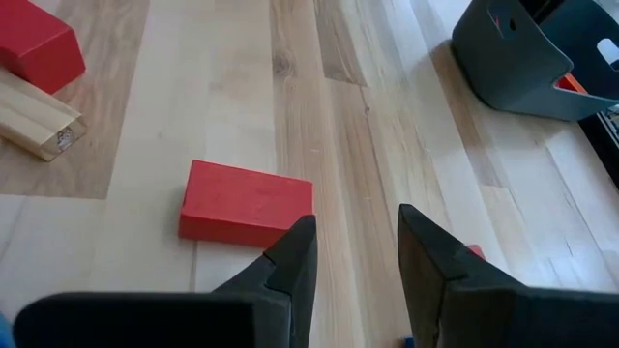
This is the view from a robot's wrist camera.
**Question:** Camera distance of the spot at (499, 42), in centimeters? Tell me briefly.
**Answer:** Looking through the camera, the spot at (499, 42) is about 29.4 cm away.

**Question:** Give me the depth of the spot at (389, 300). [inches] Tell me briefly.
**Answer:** The spot at (389, 300) lies at roughly 7.2 in from the camera.

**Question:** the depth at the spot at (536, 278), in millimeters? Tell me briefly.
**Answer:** The estimated depth of the spot at (536, 278) from the camera is 237 mm.

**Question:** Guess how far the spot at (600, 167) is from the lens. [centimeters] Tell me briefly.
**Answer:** From the lens, the spot at (600, 167) is about 36.0 cm away.

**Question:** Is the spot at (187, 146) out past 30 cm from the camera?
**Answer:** no

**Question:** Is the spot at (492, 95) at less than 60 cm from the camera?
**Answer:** yes

